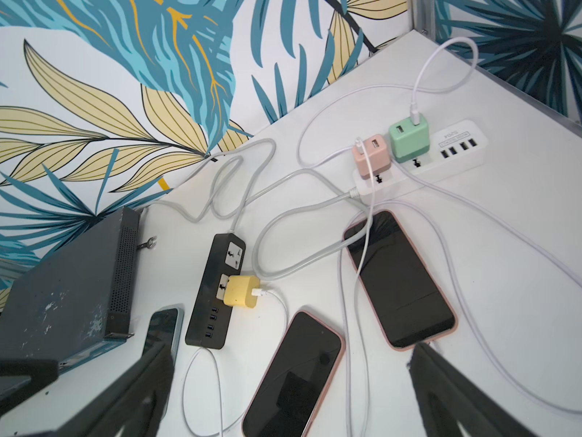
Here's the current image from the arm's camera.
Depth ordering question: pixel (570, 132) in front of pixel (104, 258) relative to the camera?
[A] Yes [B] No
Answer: [A] Yes
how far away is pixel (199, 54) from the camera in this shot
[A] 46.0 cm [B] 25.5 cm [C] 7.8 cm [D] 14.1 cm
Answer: [A] 46.0 cm
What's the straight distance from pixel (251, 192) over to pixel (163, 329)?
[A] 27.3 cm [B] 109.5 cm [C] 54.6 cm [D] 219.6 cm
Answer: [A] 27.3 cm
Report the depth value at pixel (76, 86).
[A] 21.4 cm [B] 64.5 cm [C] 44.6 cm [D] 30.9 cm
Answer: [C] 44.6 cm
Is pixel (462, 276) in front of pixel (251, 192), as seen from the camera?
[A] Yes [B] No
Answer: [A] Yes
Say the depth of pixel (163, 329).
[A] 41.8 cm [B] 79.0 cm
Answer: [A] 41.8 cm
